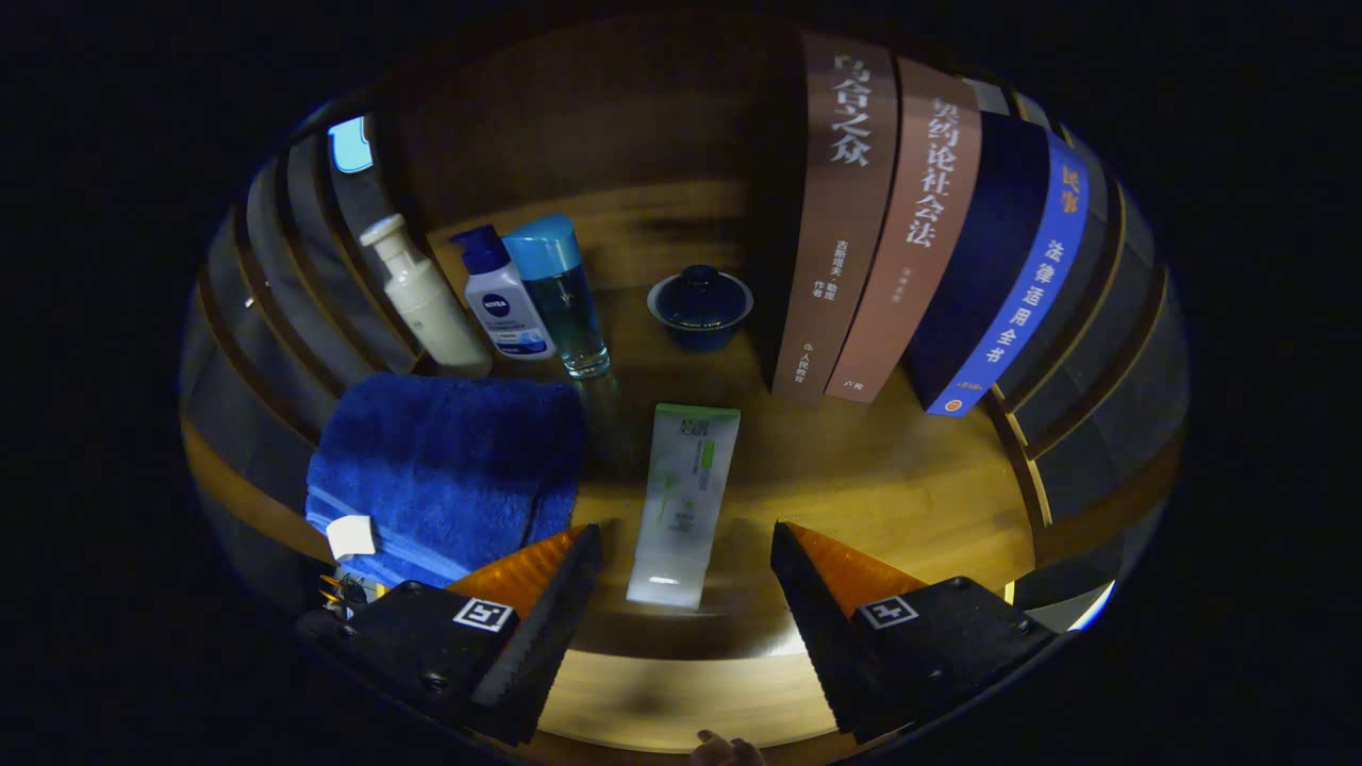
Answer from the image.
Out of the small blue-capped bottle at x=541, y=243 and the white tube at x=693, y=429, which one is the farther away?
a: the small blue-capped bottle
b: the white tube
b
what is distance of the towel to the camera
a: 147 mm
b: 258 mm
a
Looking at the picture, what's the actual width of the white tube at x=693, y=429?
a: 69 mm
b: 180 mm
c: 112 mm
d: 43 mm
d
In the actual world, the white tube at x=693, y=429 is how far from the small blue-capped bottle at x=541, y=243?
a: 81 mm
b: 159 mm
b
